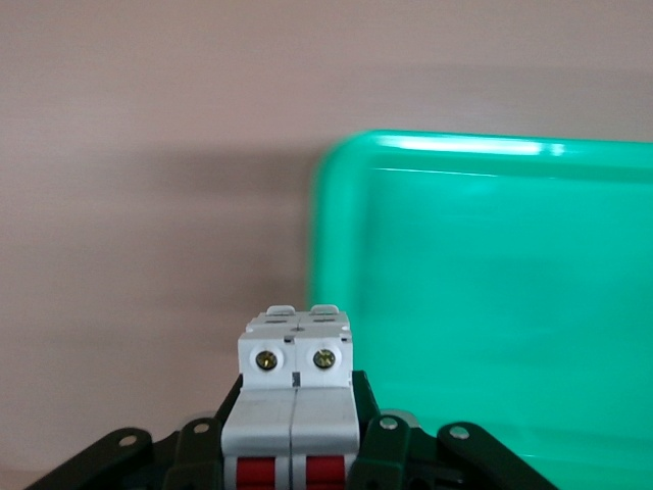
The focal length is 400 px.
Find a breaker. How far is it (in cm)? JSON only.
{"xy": [291, 436], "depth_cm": 10.8}
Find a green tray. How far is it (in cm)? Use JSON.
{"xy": [486, 260], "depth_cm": 27.6}
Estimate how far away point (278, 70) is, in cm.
25.8
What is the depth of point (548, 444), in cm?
30.6
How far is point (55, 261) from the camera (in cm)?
30.3
